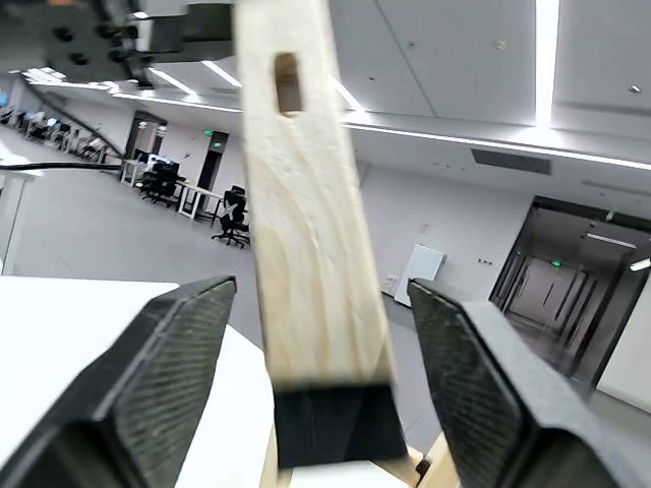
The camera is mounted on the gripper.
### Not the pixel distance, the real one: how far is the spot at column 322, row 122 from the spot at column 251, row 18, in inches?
1.9

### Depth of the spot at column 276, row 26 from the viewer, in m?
0.108

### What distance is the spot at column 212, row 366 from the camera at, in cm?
9.3

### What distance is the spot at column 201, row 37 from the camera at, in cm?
15.8

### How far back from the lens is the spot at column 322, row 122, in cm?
10.2

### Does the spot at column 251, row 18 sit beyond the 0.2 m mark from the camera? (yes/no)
No.

